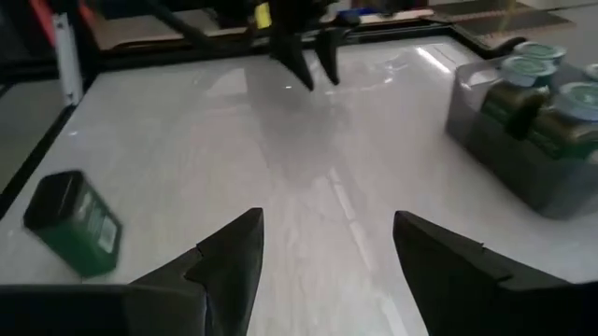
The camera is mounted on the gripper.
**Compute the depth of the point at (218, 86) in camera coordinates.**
51.8 cm from the camera.

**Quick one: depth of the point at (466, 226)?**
Its depth is about 29.9 cm.

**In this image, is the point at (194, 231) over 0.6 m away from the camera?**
no

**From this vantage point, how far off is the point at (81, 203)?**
About 24.0 cm.

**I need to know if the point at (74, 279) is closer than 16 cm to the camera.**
no

